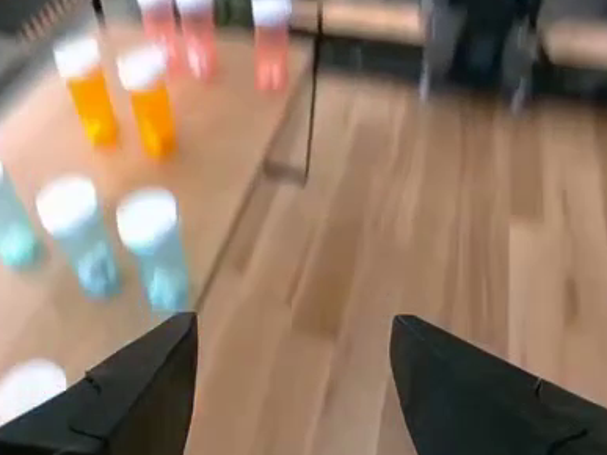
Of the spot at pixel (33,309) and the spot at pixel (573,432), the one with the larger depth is the spot at pixel (33,309).
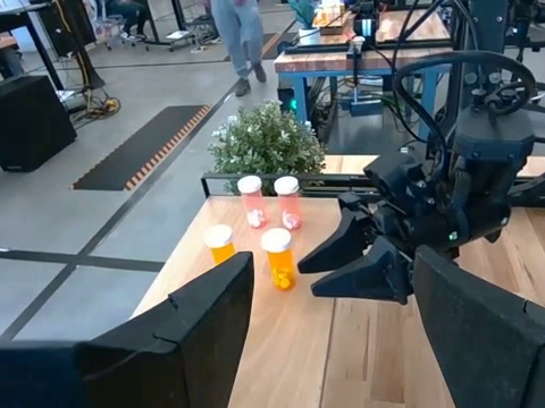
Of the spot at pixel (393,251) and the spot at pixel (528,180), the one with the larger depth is the spot at pixel (528,180).
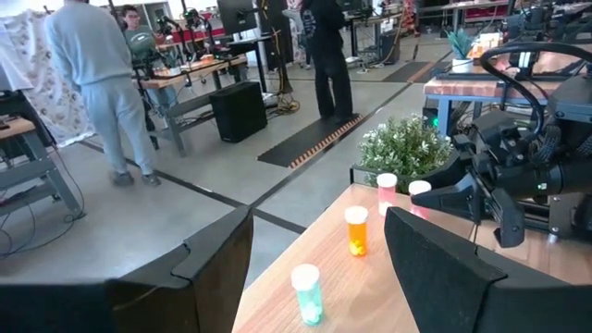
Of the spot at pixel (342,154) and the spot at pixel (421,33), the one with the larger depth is the spot at pixel (421,33).
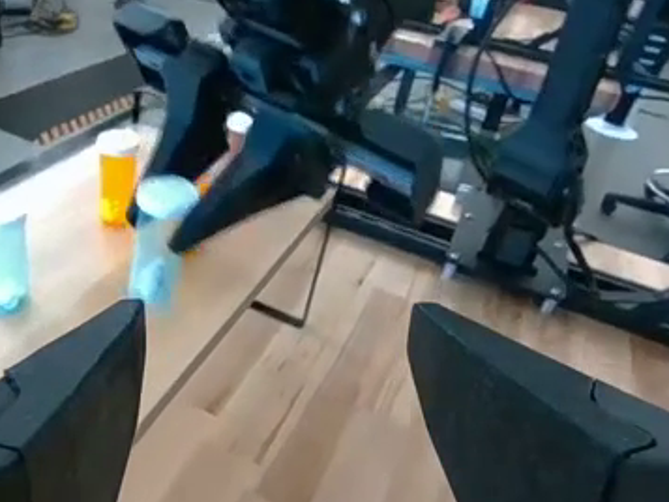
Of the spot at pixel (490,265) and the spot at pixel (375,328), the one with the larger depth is the spot at pixel (490,265).
